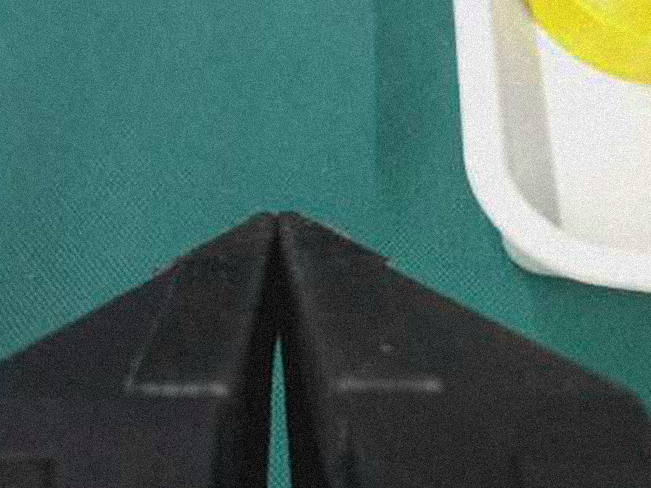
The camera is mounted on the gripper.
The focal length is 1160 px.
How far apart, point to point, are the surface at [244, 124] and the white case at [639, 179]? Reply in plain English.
approx 108 millimetres
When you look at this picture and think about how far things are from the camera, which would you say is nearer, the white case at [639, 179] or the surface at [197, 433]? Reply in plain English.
The surface at [197, 433], I think.
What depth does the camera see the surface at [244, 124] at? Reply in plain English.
Depth: 306 millimetres.
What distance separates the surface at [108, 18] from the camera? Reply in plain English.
It's 319 millimetres away.
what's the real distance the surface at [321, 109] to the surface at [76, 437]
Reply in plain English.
About 241 millimetres apart.
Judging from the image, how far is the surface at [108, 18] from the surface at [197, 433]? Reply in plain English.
It comes to 257 millimetres.
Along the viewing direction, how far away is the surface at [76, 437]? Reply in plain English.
Close to 78 millimetres.
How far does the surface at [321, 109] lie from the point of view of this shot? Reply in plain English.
Roughly 313 millimetres from the viewpoint.
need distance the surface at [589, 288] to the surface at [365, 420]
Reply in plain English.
That's roughly 224 millimetres.
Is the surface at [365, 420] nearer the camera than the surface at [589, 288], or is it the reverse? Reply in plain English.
Closer: the surface at [365, 420]
